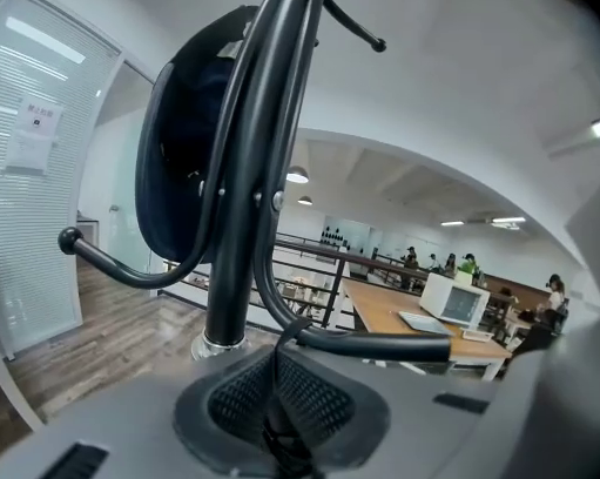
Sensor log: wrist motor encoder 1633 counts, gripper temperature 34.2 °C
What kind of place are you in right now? I'm in an indoor, office-like space with desks, white walls and an open railing.
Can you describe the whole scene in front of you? A black metal stand with curved arms ending in rounded tips rises close in front of me, with a dark padded object beside it. Behind it are a wood-look floor, a dark railing and a wooden desk holding a boxy white monitor and a keyboard. Several people are in the background on the right, under ceiling lights.
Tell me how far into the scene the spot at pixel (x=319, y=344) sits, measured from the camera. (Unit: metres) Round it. Looks like 0.10 m.
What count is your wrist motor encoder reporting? 1633 counts
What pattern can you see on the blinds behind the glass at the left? Thin horizontal lines
